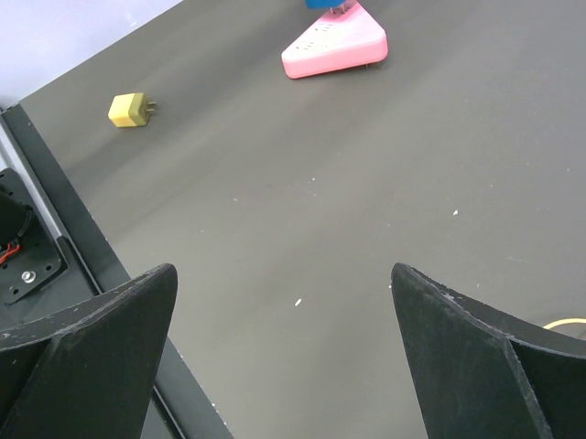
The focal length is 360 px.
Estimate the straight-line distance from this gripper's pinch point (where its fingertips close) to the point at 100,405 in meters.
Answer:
0.079

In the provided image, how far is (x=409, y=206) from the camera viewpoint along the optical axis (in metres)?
0.379

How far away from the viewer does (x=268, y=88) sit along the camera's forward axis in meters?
0.491

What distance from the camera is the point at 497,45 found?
469mm

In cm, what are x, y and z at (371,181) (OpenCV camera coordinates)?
(8.7, -4.6, 40.0)

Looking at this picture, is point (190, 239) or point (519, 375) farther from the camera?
point (190, 239)

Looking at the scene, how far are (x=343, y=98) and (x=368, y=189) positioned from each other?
14.3 centimetres

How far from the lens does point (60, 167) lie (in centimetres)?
48.1

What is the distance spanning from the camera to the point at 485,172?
1.263 feet

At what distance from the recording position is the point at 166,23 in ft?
1.968

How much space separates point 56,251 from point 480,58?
57.4 cm

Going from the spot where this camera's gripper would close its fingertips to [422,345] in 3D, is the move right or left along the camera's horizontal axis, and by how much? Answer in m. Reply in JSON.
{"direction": "right", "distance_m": 0.045}

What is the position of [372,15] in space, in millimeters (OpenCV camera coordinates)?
(119, -311, 533)

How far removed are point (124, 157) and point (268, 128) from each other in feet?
0.642

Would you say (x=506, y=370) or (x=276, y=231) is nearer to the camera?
(x=506, y=370)

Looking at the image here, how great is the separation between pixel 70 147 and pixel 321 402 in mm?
464

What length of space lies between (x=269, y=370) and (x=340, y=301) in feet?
0.299

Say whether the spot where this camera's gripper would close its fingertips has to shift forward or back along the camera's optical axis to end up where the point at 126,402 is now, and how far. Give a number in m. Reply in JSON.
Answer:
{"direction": "back", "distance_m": 0.046}

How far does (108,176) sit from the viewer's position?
0.461m

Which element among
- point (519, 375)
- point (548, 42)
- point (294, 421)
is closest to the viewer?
point (519, 375)

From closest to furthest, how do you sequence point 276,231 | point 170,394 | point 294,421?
point 294,421 < point 170,394 < point 276,231

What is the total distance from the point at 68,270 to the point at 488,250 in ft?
1.471

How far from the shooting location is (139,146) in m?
0.476

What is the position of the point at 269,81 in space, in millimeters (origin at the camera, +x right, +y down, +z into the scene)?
(-32, -195, 497)

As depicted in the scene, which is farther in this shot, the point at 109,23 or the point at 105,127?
the point at 109,23

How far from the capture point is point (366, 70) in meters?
0.480

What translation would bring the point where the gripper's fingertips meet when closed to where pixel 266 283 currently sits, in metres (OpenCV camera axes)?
(-0.023, 0.041, 0.214)
